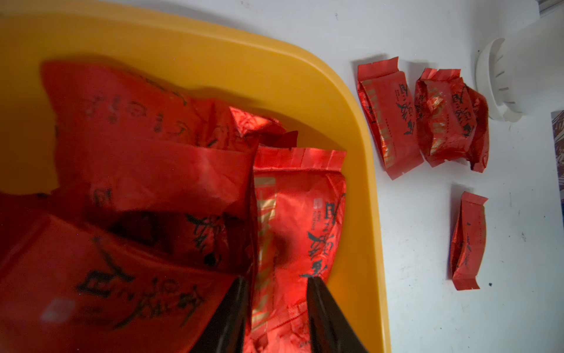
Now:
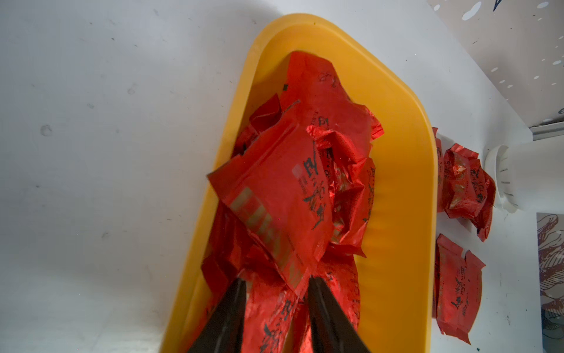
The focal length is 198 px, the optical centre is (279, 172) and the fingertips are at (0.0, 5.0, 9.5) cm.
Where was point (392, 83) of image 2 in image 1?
[258, 50]
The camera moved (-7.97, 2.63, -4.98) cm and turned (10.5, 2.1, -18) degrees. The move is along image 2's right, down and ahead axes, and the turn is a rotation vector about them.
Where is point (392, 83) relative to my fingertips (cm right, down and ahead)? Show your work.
Same point in image 1: (258, 50)
Lens distortion: small
With the camera's turn undone = (258, 50) rotated by (-10.5, -2.1, 18) degrees = (283, 93)
Parallax in x = 283 - 392 = -109 px
Pixels from centre = 283 - 279 = 4 px
Depth = (focal length * move right - pixels from centre * move ahead) / parallax = (198 * (-7.97) - 4 * (-4.98)) / (-109) = (-1578.06 - (-19.92)) / (-109) = -1558.14 / (-109) = 14.3 cm
Right of the camera ≈ 8.2 cm
Down from the camera ≈ -6.0 cm
From the fingertips = (right, down, depth) - fingertips = (8.2, -6.0, 14.3) - (0.0, 5.0, 9.5) = (8.2, -11.0, 4.8) cm
Would closing now pinch that exact spot? no
